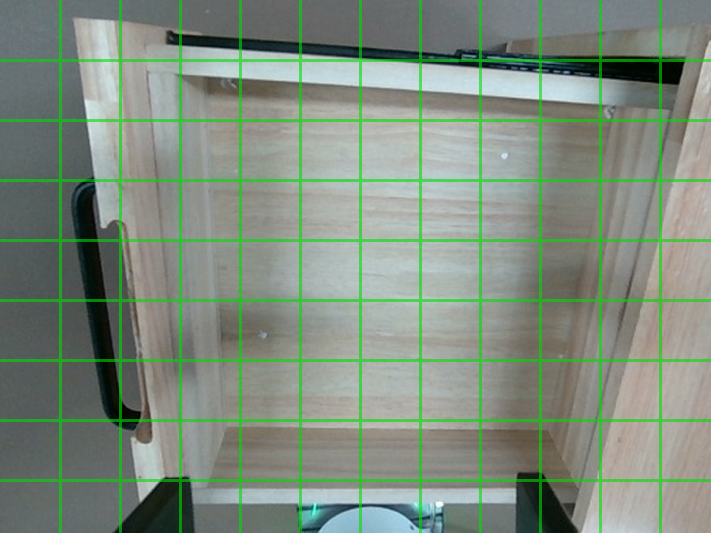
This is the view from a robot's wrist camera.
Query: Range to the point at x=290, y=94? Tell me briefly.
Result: Roughly 34.7 cm from the viewpoint.
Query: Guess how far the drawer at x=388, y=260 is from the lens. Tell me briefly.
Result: Somewhere near 38.8 cm.
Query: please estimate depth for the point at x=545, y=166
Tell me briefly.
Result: Estimated at 36.4 cm.
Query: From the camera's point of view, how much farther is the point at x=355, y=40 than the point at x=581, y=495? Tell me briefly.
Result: The point at x=355, y=40 sits 20.0 cm further back.
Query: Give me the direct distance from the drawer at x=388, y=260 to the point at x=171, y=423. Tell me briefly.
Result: Just about 17.4 cm.
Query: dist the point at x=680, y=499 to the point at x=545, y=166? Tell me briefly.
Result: approx 22.6 cm
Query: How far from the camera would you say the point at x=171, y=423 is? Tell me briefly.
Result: It's 33.2 cm away.
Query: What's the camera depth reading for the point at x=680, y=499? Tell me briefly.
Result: Depth: 31.8 cm.
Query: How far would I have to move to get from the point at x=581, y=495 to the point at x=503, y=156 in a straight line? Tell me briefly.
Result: About 22.3 cm.
